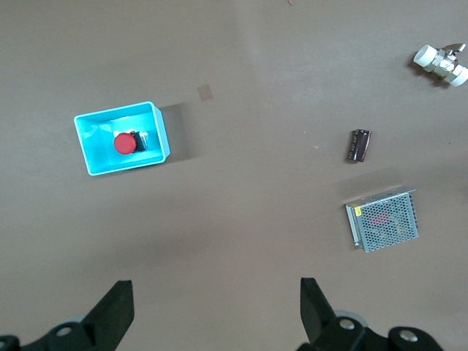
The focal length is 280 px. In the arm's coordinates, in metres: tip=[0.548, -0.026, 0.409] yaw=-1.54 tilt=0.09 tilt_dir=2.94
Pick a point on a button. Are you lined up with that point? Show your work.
Button: pixel (123, 143)
Going straight down, the gripper lands at: (235, 173)
Offset right in the image: about -0.192 m
Offset up in the image: about 0.067 m
Image right, in the arm's axes = (cos(yaw), sin(yaw)) = (cos(-1.54), sin(-1.54)) = (0.031, -1.000)
Image up, in the arm's axes = (-sin(yaw), cos(yaw)) = (1.000, 0.031)
Move = offset right * image right + offset up * image up = -0.192 * (0.031, -1.000) + 0.067 * (1.000, 0.031) = (0.061, 0.194) m
Target = tip + move = (0.548, -0.026) + (0.061, 0.194) = (0.609, 0.168) m
Distance to move = sqrt(0.061^2 + 0.194^2) = 0.203 m
Lined up (within 0.02 m)? 0.203 >= 0.02, so no
